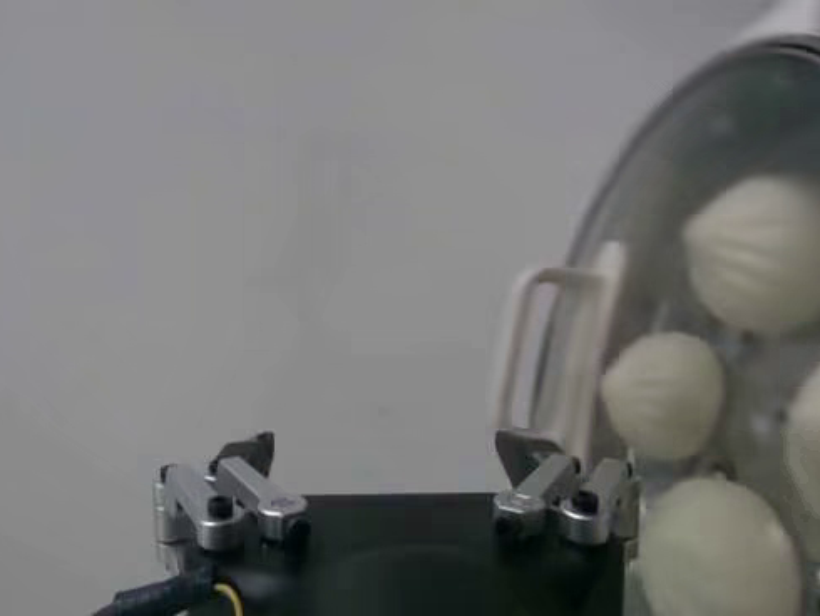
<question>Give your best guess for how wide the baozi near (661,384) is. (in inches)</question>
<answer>2.8 in</answer>
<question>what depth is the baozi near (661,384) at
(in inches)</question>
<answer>12.0 in</answer>
